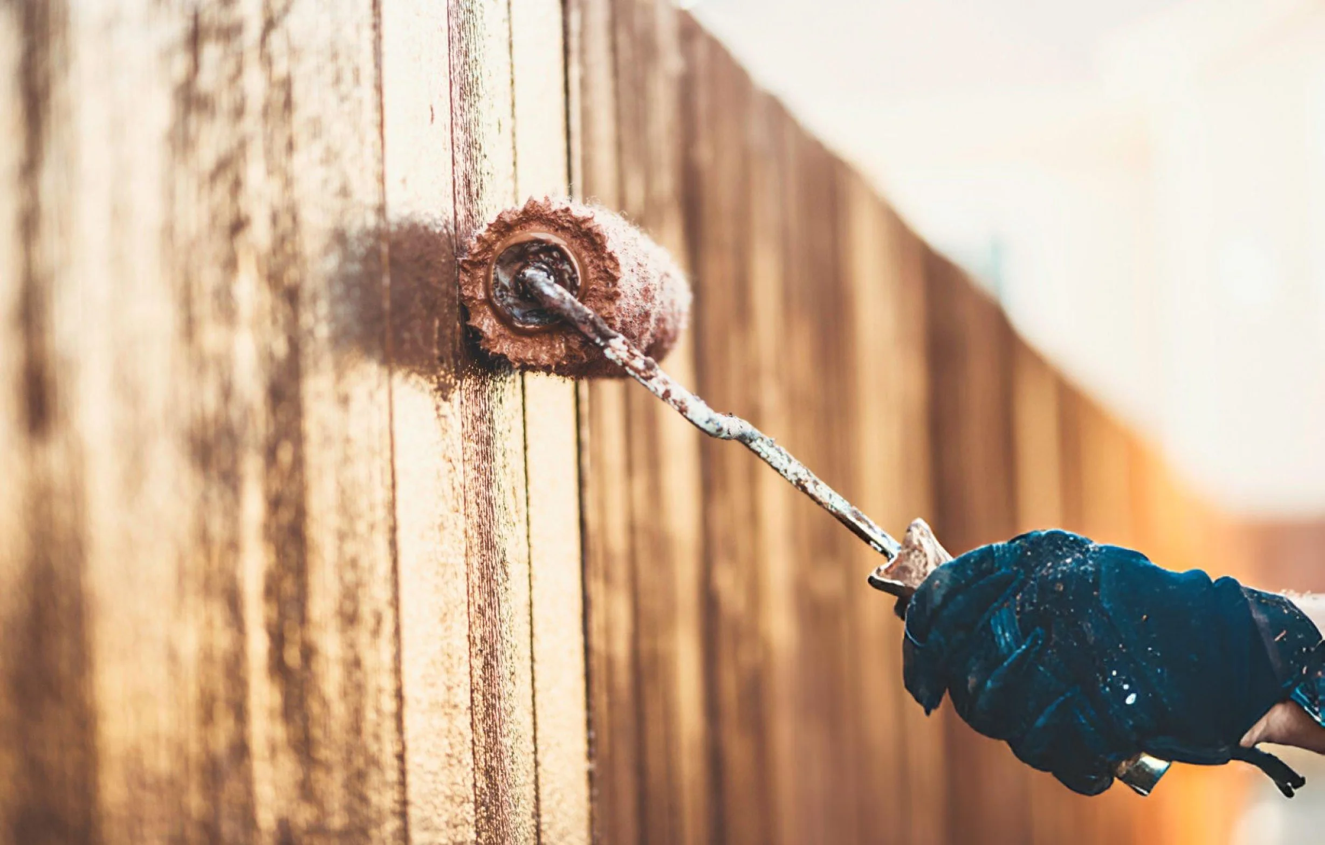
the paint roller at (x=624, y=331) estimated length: 0.33 metres.
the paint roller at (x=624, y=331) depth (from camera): 0.52 metres.
